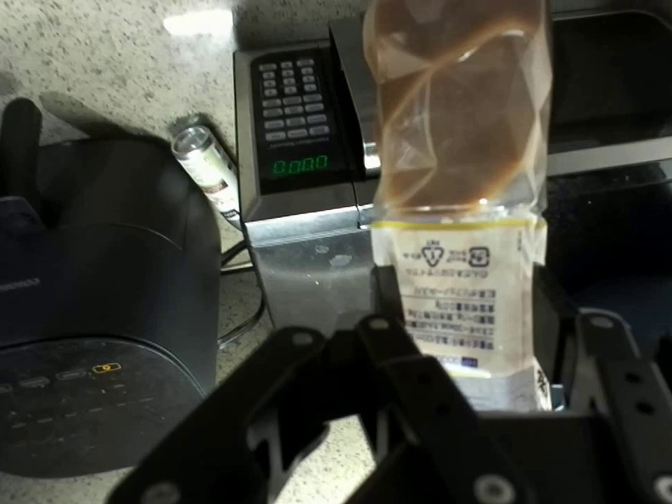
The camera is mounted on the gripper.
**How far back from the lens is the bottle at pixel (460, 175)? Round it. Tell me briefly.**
About 16 centimetres from the camera.

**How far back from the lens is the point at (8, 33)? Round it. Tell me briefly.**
About 53 centimetres from the camera.

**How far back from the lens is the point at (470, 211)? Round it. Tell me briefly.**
About 16 centimetres from the camera.

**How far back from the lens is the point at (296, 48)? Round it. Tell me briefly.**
About 55 centimetres from the camera.

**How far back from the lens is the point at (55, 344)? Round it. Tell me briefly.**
About 45 centimetres from the camera.

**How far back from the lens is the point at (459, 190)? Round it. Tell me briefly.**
About 16 centimetres from the camera.

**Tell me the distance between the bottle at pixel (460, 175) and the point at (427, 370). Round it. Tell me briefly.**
About 8 centimetres, straight-line.

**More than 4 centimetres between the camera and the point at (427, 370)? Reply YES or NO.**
YES

